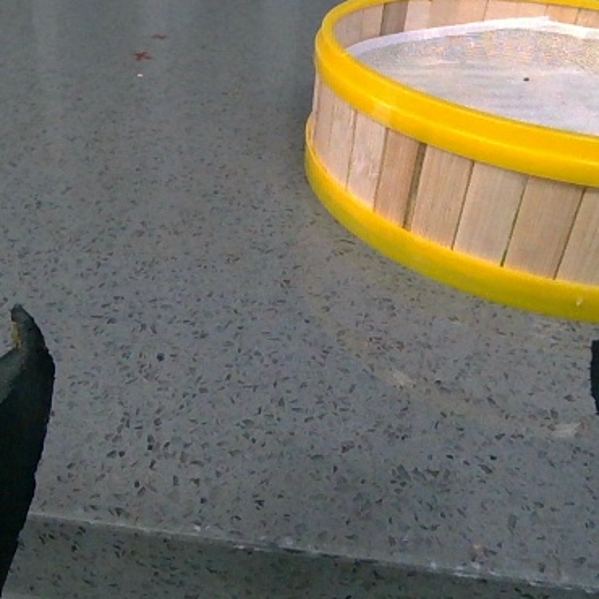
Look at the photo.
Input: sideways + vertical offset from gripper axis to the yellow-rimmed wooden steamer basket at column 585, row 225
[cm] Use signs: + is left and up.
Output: -9.8, -3.6
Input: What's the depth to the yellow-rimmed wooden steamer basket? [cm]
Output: 20.9
